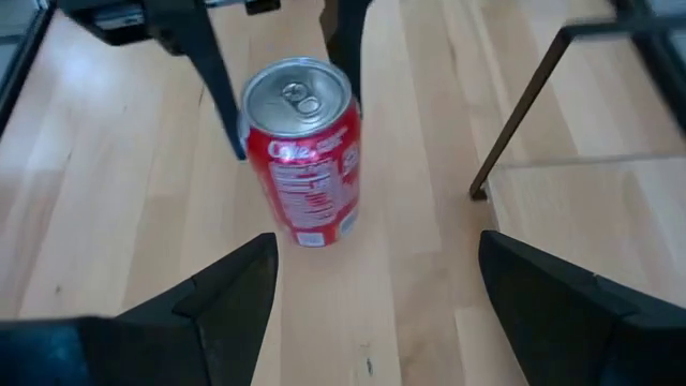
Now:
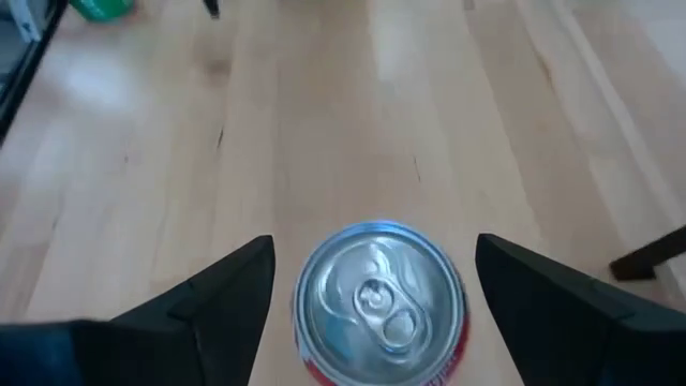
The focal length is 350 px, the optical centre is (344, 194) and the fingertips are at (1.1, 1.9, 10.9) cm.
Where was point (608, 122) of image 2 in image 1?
[488, 92]
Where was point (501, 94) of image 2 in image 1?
[417, 70]
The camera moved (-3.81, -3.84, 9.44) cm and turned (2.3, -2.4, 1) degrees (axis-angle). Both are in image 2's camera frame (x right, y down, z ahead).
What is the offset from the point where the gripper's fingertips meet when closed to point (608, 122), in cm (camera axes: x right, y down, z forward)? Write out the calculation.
Same point in image 1: (488, 92)
Lens distortion: small
Corrected for the turn = (488, 92) rotated by (-2.3, 2.4, -1) degrees = (502, 103)
Shift in x = 502 - 608 = -106 px
Pixels from centre = 502 - 344 = 158 px
Depth = (focal length * move right - pixels from centre * move ahead) / shift = (350 * (-3.81) - 158 * 9.44) / (-106) = (-1333.5 - 1491.52) / (-106) = -2825.02 / (-106) = 26.7 cm
Right of the camera ≈ 20.4 cm
Down from the camera ≈ -5.5 cm
From the fingertips = (right, down, depth) - fingertips = (20.4, -5.5, 26.7) - (1.1, 1.9, 10.9) = (19.3, -7.4, 15.8) cm
Between the fingers? no
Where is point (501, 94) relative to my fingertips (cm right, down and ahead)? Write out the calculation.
Same point in image 1: (417, 70)
Lens distortion: small
Corrected for the turn = (417, 70) rotated by (-2.3, 2.4, -1) degrees = (429, 83)
Shift in x = 429 - 501 = -72 px
Pixels from centre = 429 - 344 = 85 px
Depth = (focal length * move right - pixels from centre * move ahead) / shift = (350 * (-3.81) - 85 * 9.44) / (-72) = (-1333.5 - 802.4) / (-72) = -2135.9 / (-72) = 29.7 cm
Right of the camera = (x - centre x) * depth / focal length = (501 - 344) * 29.7 / 350 = 13.3 cm
Down from the camera = (y - centre y) * depth / focal length = (94 - 194) * 29.7 / 350 = -8.5 cm
From the fingertips = (right, down, depth) - fingertips = (13.3, -8.5, 29.7) - (1.1, 1.9, 10.9) = (12.2, -10.4, 18.8) cm
Between the fingers? no
